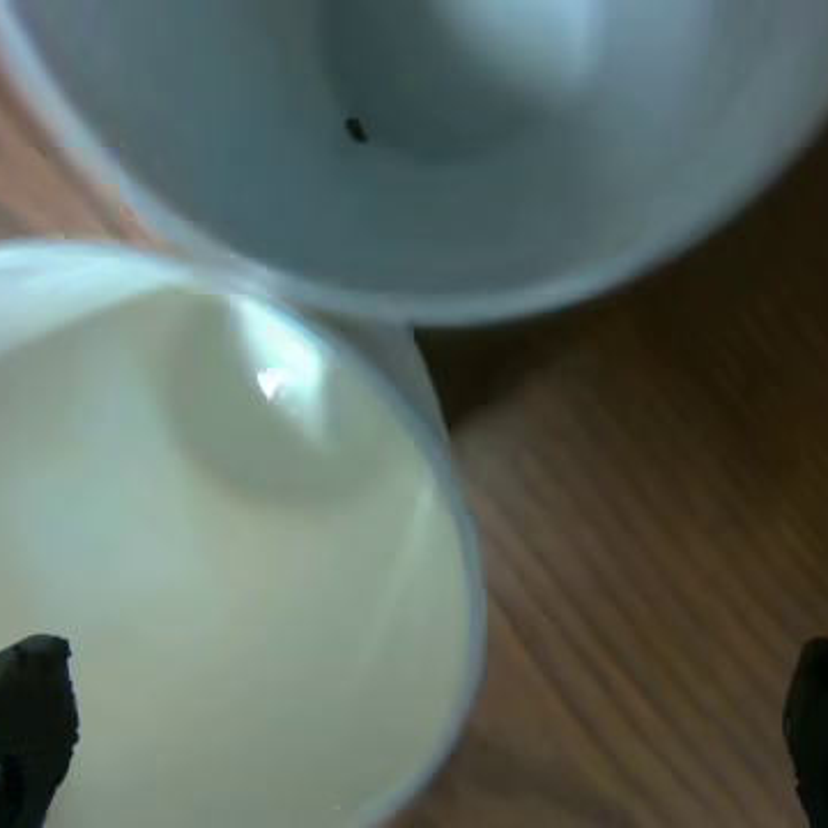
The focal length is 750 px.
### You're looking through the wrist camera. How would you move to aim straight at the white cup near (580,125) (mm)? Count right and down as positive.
(29, -60)

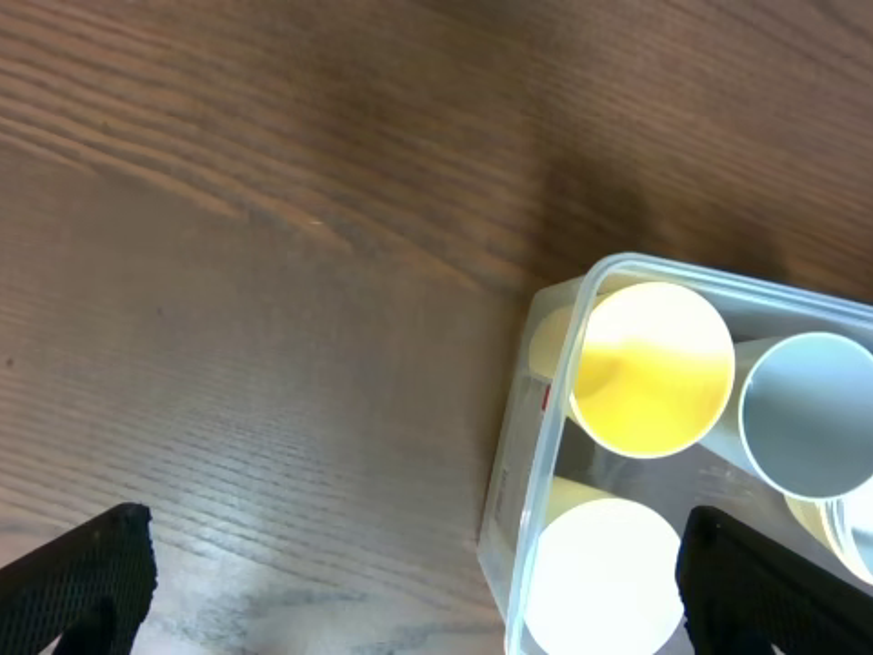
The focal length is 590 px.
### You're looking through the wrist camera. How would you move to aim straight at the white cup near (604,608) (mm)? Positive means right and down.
(85, 147)

